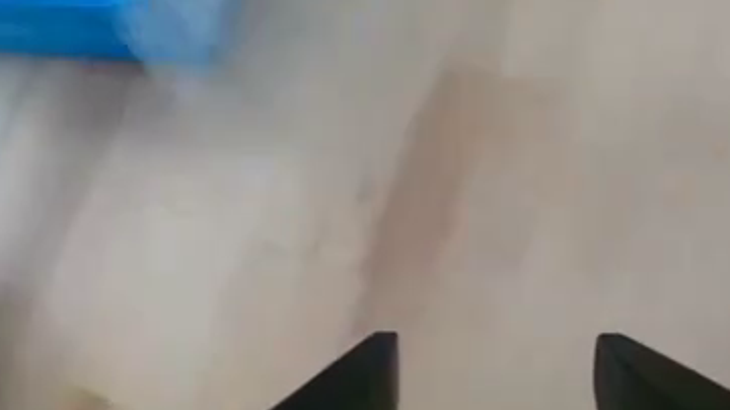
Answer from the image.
[request] In the approach direction, what's the distance between the fingertips and the blue bin at (159, 21)? Reply in plain English.
[reply] The fingertips would draw even with the blue bin at (159, 21) after a forward move of 4.2 in.
[request] Which side would I find the blue bin at (159, 21) on relative to my fingers, left or right? Reply in plain English.
[reply] Relative to my fingers, the blue bin at (159, 21) is on my left.
